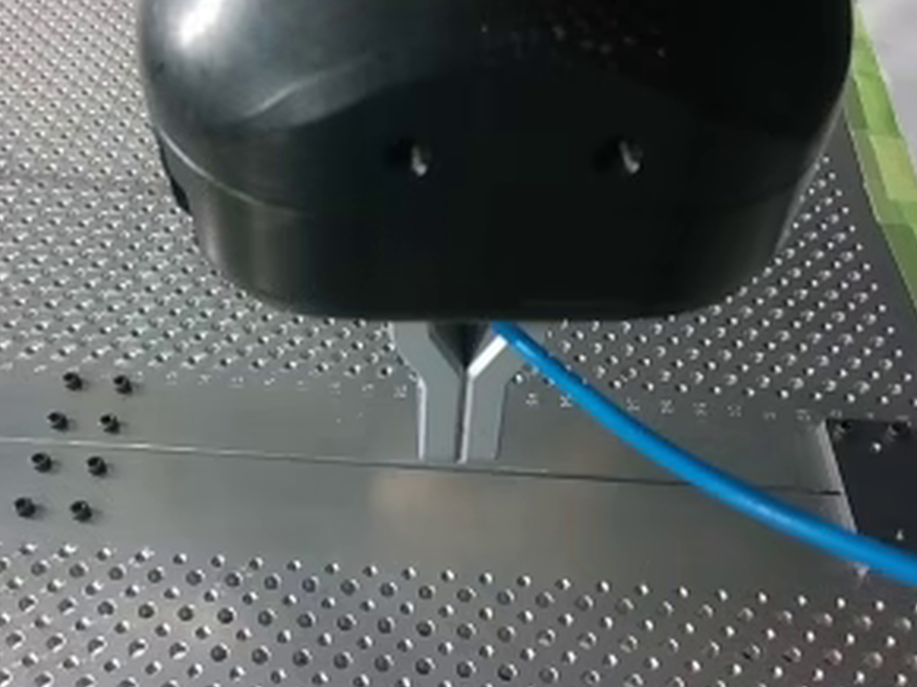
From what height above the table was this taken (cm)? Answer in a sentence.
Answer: The camera is at 44.0 cm.
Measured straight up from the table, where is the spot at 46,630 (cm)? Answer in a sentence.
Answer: It's 0.0 cm up.
